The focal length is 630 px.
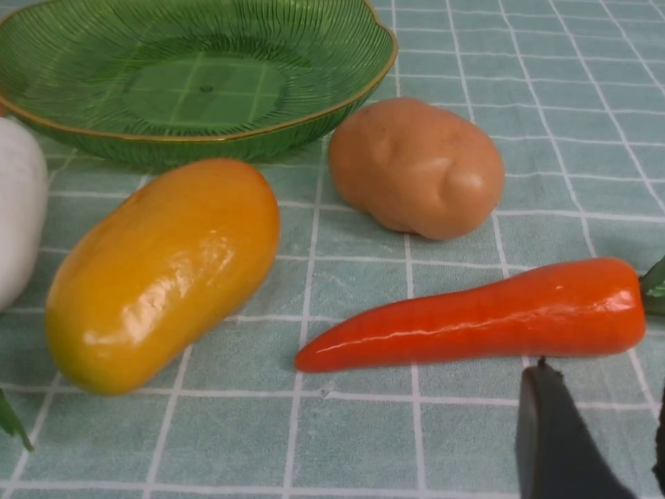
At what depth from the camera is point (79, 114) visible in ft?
1.312

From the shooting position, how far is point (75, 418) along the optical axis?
24.7cm

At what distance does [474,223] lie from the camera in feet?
0.978

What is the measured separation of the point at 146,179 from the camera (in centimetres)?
35.8

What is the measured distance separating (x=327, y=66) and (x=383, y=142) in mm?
174

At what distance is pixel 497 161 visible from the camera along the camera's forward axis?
0.298 meters

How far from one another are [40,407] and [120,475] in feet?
0.156

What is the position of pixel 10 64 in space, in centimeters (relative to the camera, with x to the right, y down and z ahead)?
(-19.2, -11.0, 39.1)

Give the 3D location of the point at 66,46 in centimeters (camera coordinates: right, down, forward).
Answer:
(-17.8, -13.6, 43.7)

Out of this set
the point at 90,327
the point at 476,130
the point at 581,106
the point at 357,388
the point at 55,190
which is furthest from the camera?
the point at 581,106

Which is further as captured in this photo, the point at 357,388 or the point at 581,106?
the point at 581,106

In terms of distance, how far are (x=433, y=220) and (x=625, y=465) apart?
131 mm

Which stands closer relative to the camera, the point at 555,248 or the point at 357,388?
the point at 357,388

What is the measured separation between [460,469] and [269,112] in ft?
0.879

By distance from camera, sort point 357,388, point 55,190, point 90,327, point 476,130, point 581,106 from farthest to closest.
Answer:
point 581,106
point 55,190
point 476,130
point 357,388
point 90,327

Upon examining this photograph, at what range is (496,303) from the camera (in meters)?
0.255

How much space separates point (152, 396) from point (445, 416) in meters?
0.117

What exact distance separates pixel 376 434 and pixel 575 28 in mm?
434

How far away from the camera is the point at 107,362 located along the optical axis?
0.708 feet

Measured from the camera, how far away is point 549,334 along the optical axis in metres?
0.251

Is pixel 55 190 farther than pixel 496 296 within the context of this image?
Yes

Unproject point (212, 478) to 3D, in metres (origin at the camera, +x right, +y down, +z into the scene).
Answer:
(-0.043, 0.082, 0.228)

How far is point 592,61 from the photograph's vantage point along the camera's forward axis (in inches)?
19.09
